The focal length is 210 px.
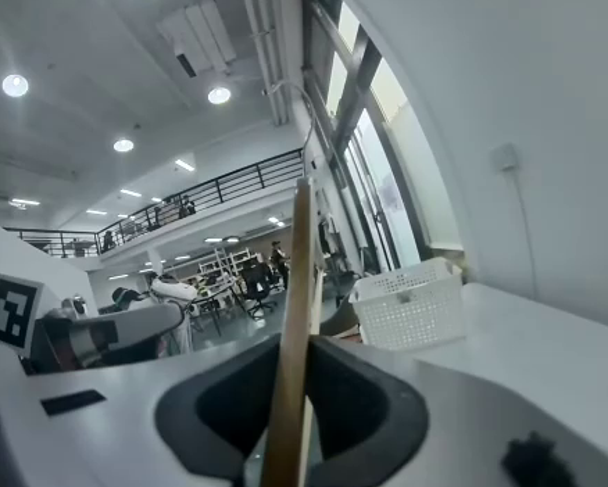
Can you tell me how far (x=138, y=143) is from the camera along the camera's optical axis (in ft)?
14.69

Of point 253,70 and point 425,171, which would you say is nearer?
point 425,171

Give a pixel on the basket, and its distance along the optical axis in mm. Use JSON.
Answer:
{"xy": [411, 303], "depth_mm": 580}

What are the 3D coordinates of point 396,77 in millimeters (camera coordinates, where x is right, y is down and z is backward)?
(521, -919, -911)

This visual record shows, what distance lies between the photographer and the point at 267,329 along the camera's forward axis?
328.2cm

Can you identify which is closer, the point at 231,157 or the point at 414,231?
the point at 414,231

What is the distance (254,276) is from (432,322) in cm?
374.3

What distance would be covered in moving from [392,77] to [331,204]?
3.39m

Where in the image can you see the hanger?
(294, 332)

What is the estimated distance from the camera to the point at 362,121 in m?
2.30

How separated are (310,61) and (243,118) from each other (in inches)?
98.35

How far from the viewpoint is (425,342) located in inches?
23.27

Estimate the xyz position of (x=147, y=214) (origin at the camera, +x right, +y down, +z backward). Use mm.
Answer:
(-4771, -839, -5462)

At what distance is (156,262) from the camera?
16.764 feet

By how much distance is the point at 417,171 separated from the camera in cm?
171.5

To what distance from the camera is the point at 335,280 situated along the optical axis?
396.5 centimetres

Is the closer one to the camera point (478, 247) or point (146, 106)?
point (478, 247)

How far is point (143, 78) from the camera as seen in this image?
117.10 inches

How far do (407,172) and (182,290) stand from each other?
2322 millimetres
